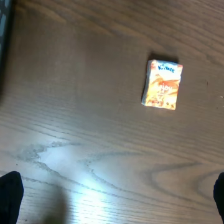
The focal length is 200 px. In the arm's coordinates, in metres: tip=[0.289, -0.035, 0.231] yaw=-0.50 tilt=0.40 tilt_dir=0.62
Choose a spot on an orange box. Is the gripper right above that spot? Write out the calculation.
Orange box: pixel (164, 84)
Going straight down, the gripper lands at: (89, 118)
Error right in the picture ≈ 0.111 m
Error up in the picture ≈ 0.056 m
Picture right, in the arm's axes = (cos(yaw), sin(yaw)) = (cos(-0.50), sin(-0.50)) = (0.878, -0.479)
Picture up, in the arm's axes = (-sin(yaw), cos(yaw)) = (0.479, 0.878)
Move = error right × picture right + error up × picture up = 0.111 × (0.878, -0.479) + 0.056 × (0.479, 0.878) = (0.124, -0.004) m
New position = tip + move = (0.289, -0.035) + (0.124, -0.004) = (0.413, -0.039) m
Distance to move = √(0.124² + (-0.004)²) = 0.124 m
Lined up (within 0.02 m)? 0.124 ≥ 0.02, so no
